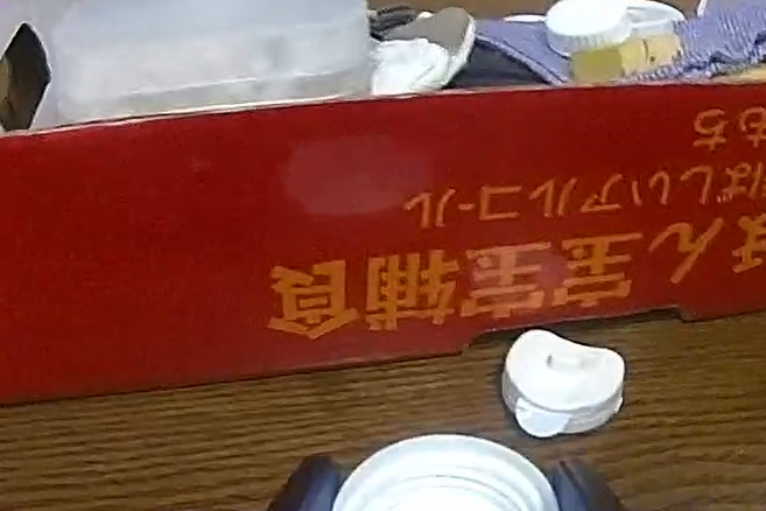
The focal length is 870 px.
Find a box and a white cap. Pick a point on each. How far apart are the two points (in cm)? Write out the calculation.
Box: pixel (198, 246), depth: about 17.2 cm
White cap: pixel (587, 20), depth: about 28.2 cm
Difference in the image plane: about 12.4 cm
Depth difference = 28.2 - 17.2 = 11.0 cm
Total distance = sqrt(difference in the image plane^2 + depth difference^2) = sqrt(12.4^2 + 11.0^2) = 16.6 cm
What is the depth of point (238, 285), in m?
0.180
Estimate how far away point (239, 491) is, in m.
0.173
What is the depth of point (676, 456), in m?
0.185
